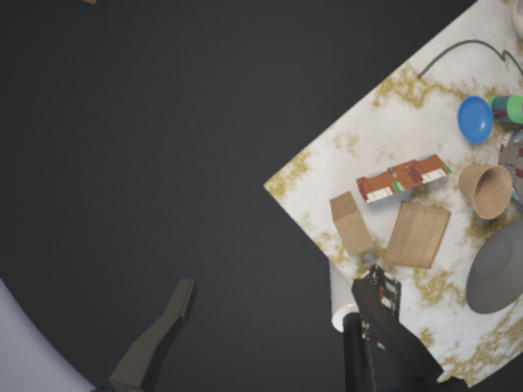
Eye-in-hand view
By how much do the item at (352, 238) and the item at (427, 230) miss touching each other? ~2.5 in
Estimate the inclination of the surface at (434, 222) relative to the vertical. ~90 degrees
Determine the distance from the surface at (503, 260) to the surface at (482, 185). ~8.4 in
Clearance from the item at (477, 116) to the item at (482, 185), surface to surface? ~1.5 in
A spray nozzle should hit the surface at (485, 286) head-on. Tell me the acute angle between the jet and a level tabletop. ~51 degrees
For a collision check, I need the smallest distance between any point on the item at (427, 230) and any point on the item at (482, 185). ~1.5 in
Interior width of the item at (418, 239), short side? ~4.1 in
